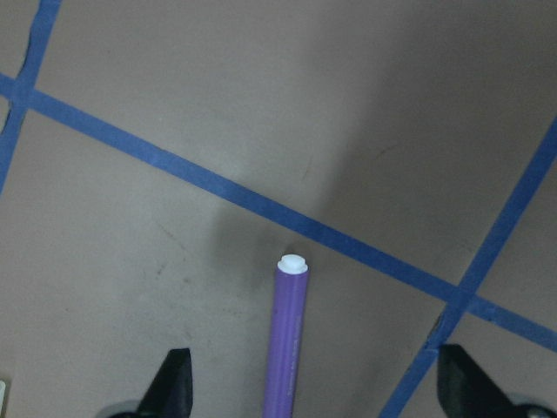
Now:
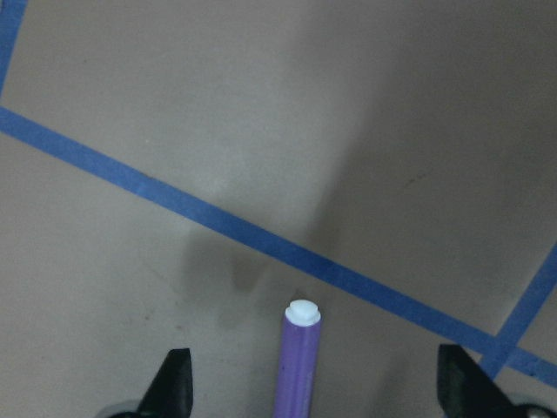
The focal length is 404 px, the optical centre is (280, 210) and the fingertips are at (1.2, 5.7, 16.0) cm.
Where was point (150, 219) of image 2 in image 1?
[163, 185]
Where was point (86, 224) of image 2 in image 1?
[107, 190]
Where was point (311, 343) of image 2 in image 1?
[300, 289]
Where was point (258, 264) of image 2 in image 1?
[254, 224]
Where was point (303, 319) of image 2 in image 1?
[292, 269]
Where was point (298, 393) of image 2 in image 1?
[289, 334]
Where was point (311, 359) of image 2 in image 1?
[300, 303]
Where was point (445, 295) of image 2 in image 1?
[413, 250]
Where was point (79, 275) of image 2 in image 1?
[100, 235]
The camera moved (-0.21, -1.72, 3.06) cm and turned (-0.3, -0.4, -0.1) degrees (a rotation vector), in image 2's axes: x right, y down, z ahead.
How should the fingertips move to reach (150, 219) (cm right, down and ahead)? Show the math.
Same point in image 1: (163, 185)
Lens distortion: small
Corrected for the turn = (163, 185) rotated by (0.3, 0.4, 0.1) degrees = (166, 183)
Disparity in y = 183 - 219 = -36 px
Pixels from centre = 183 - 210 = -27 px
Depth = (focal length * move down - pixels from centre * move ahead) / disparity = (404 * (-1.72) - (-27) * 3.06) / (-36) = (-694.88 - (-82.62)) / (-36) = -612.26 / (-36) = 17.0 cm
Right of the camera = (x - centre x) * depth / focal length = (150 - 280) * 17.0 / 404 = -5.5 cm
Down from the camera = (y - centre y) * depth / focal length = (219 - 210) * 17.0 / 404 = 0.4 cm
Offset = (right, down, depth) - fingertips = (-5.5, 0.4, 17.0) - (1.2, 5.7, 16.0) = (-6.7, -5.3, 1.0) cm
Would the fingertips close on that exact spot? no
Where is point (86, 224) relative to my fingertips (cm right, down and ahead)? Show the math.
Same point in image 1: (107, 190)
Lens distortion: small
Corrected for the turn = (107, 190) rotated by (0.3, 0.4, 0.1) degrees = (110, 188)
Disparity in y = 188 - 224 = -36 px
Pixels from centre = 188 - 210 = -22 px
Depth = (focal length * move down - pixels from centre * move ahead) / disparity = (404 * (-1.72) - (-22) * 3.06) / (-36) = (-694.88 - (-67.32)) / (-36) = -627.56 / (-36) = 17.4 cm
Right of the camera = (x - centre x) * depth / focal length = (86 - 280) * 17.4 / 404 = -8.4 cm
Down from the camera = (y - centre y) * depth / focal length = (224 - 210) * 17.4 / 404 = 0.6 cm
Offset = (right, down, depth) - fingertips = (-8.4, 0.6, 17.4) - (1.2, 5.7, 16.0) = (-9.6, -5.1, 1.4) cm
Would the fingertips close on that exact spot? no
